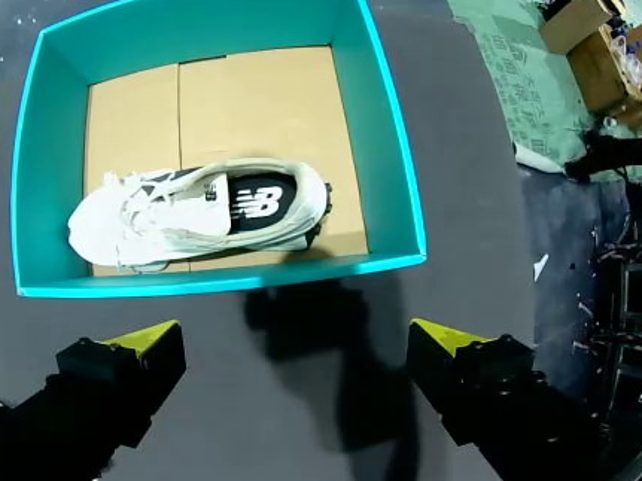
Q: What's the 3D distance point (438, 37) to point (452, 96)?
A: 11.3 cm
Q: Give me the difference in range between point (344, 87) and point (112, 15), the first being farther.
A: 13.7 cm
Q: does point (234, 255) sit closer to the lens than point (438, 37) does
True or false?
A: True
